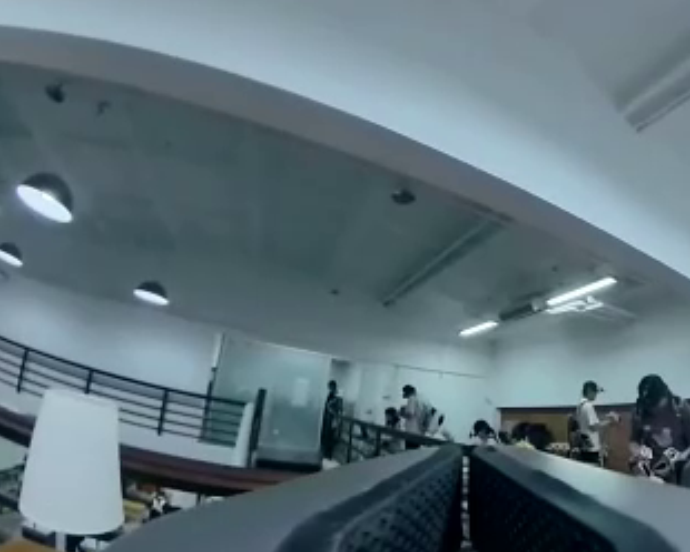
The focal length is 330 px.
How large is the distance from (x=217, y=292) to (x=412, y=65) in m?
5.314

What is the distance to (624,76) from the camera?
165.8 cm

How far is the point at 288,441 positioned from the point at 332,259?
11.149ft

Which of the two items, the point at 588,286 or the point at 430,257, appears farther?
the point at 430,257

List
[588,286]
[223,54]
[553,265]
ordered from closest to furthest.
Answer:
[223,54]
[588,286]
[553,265]

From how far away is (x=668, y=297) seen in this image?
320.3 cm

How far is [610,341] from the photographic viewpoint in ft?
13.058

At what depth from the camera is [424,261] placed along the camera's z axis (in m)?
4.824

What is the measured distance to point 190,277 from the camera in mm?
5886

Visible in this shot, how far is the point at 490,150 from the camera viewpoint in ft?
4.295

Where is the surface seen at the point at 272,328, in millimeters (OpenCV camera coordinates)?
(-1265, 893, 6047)

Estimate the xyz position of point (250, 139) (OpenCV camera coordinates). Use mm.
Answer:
(-976, -1327, 3344)

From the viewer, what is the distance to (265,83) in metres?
1.136

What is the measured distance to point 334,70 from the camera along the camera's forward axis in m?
1.242

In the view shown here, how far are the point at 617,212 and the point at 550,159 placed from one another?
21.46 inches

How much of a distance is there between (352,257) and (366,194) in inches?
61.43

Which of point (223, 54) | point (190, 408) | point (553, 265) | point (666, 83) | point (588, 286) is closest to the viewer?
point (223, 54)

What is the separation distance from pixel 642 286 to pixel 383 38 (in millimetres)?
4602

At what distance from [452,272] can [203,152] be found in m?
3.646

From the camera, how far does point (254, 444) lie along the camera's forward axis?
557.6cm

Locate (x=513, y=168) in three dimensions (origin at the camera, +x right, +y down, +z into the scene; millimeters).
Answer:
(708, -488, 1304)

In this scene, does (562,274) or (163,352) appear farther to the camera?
(163,352)

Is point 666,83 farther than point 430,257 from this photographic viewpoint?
No
